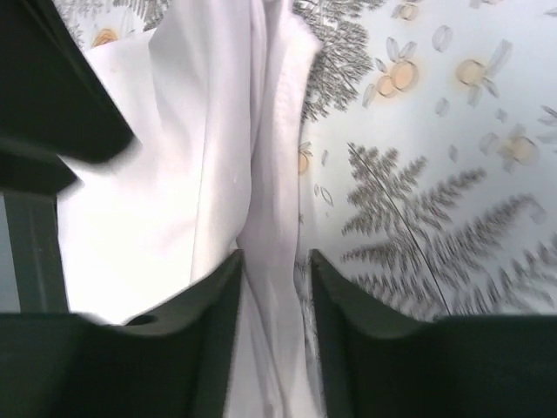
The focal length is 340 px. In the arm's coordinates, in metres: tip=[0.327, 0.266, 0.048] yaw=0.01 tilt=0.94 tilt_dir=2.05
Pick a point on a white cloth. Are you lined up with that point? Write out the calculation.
White cloth: at (186, 86)
Where the gripper would land if it went straight down: (303, 248)
Error right in the image ≈ -0.046 m
Error up in the image ≈ 0.078 m
Image right, in the arm's axes = (cos(yaw), sin(yaw)) = (cos(0.01), sin(0.01)) = (1.000, 0.010)
Image up, in the arm's axes = (-sin(yaw), cos(yaw)) = (-0.010, 1.000)
Move = error right · image right + error up · image up = -0.046 · (1.000, 0.010) + 0.078 · (-0.010, 1.000) = (-0.047, 0.078) m
Goal = tip + move = (0.327, 0.266) + (-0.047, 0.078) = (0.280, 0.344) m
Length of the move = √((-0.047)² + 0.078²) = 0.091 m
Lined up (within 0.02 m)? 0.091 ≥ 0.02, so no
